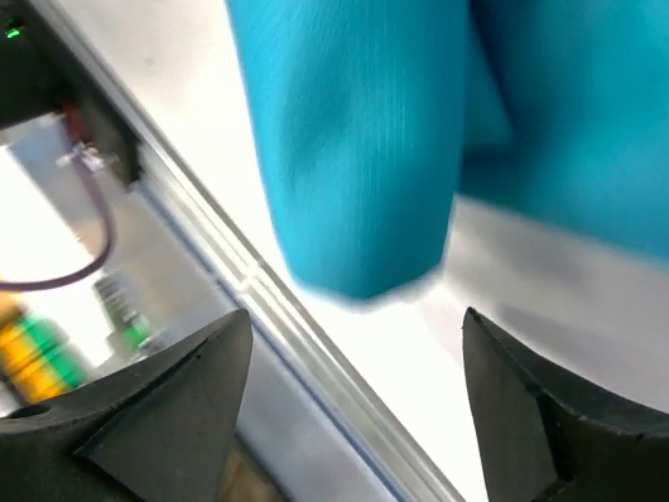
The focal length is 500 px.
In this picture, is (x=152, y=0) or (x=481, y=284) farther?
(x=152, y=0)

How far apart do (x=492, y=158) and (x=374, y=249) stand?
47mm

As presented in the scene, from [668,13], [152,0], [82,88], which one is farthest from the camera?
[82,88]

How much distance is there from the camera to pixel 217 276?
0.341 m

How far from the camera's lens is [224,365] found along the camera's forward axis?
0.125 meters

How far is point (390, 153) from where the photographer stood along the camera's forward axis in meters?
0.081

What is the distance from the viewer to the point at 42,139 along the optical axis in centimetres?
52.7

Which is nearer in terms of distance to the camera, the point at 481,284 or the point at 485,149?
the point at 485,149

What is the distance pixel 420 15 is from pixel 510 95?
37 millimetres

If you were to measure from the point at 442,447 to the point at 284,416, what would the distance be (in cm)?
21.0

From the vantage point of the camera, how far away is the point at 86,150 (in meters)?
0.383

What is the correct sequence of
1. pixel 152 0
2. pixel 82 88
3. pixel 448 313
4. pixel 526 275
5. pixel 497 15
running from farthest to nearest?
pixel 82 88
pixel 152 0
pixel 448 313
pixel 526 275
pixel 497 15

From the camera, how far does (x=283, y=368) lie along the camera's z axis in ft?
1.118

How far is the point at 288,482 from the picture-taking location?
0.561m

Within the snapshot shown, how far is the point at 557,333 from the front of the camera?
0.135 metres

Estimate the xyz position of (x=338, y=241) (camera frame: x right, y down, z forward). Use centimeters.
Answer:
(0.1, -0.2, 8.9)

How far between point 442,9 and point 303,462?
1.457 ft

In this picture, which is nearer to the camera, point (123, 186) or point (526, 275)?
point (526, 275)

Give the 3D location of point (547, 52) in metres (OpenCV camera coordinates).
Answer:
(0.041, -0.038, 0.093)

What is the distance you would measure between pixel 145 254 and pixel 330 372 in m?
0.266

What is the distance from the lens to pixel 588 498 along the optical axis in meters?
0.059

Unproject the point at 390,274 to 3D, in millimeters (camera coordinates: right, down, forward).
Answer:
(10, 4, 91)

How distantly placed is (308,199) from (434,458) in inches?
7.73
